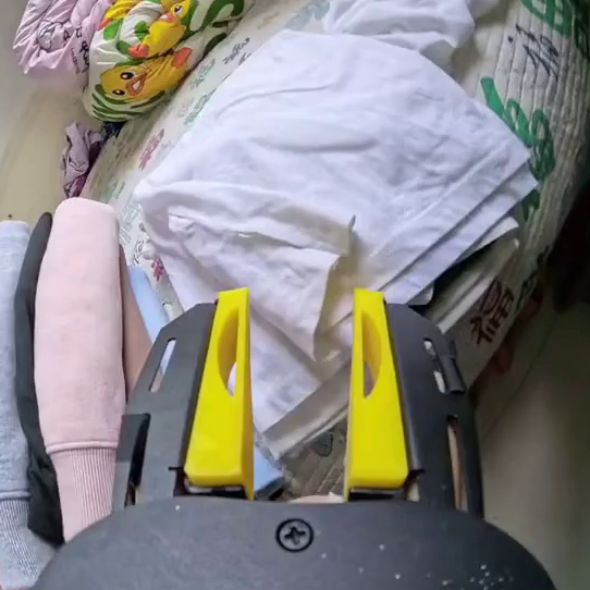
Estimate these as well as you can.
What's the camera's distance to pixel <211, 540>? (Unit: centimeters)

4.3cm

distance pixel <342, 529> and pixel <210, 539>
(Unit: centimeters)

2.4cm

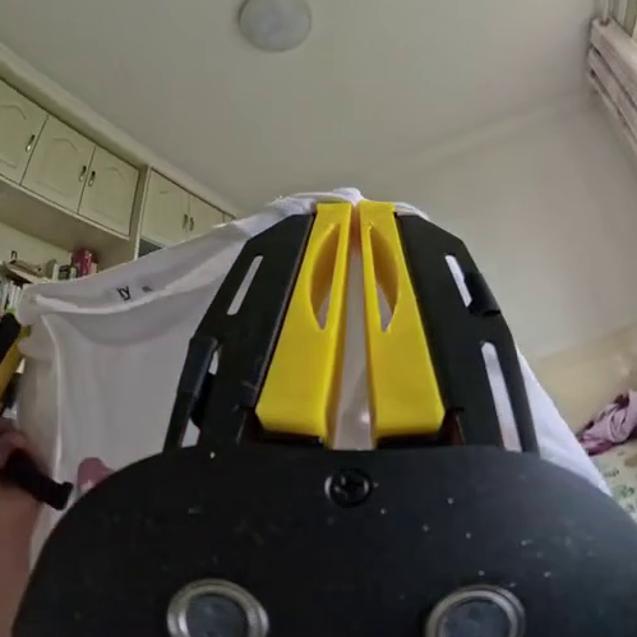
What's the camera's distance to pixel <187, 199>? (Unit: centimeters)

310.2cm

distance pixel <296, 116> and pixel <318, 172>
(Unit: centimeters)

79.3cm

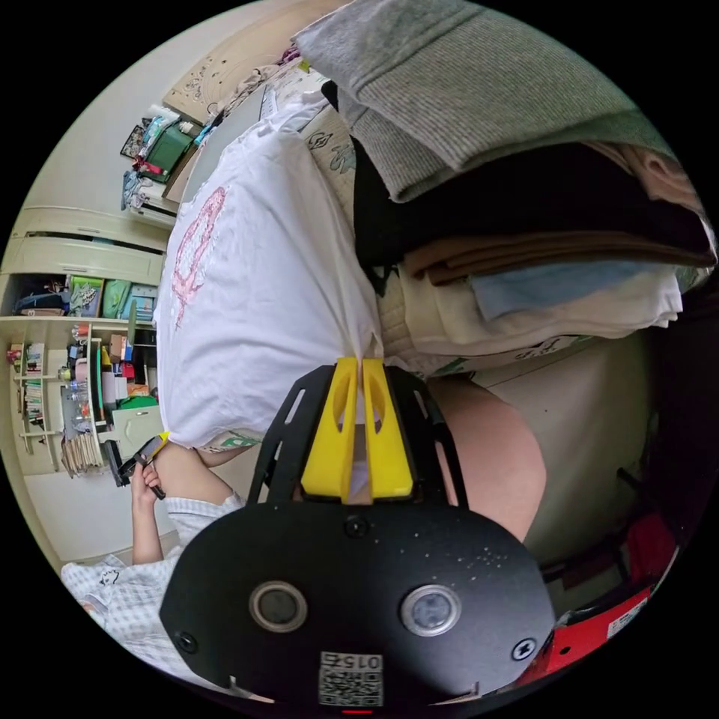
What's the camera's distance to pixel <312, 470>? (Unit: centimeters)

6.3cm

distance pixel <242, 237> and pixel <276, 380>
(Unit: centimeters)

24.2cm

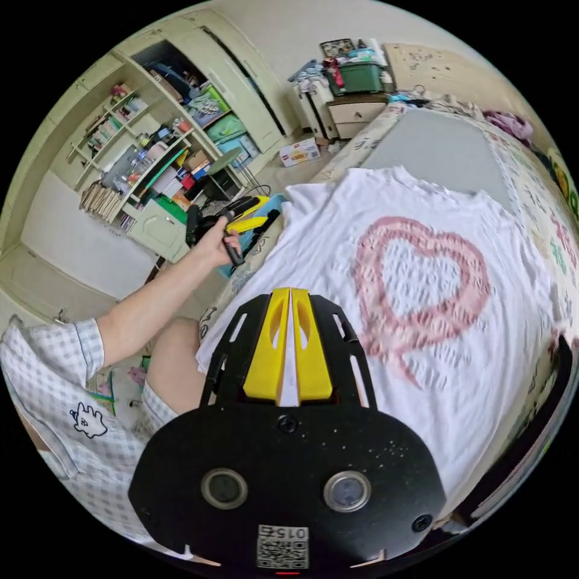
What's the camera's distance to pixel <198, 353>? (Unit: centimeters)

39.9cm

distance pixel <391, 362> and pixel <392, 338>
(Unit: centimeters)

4.0cm

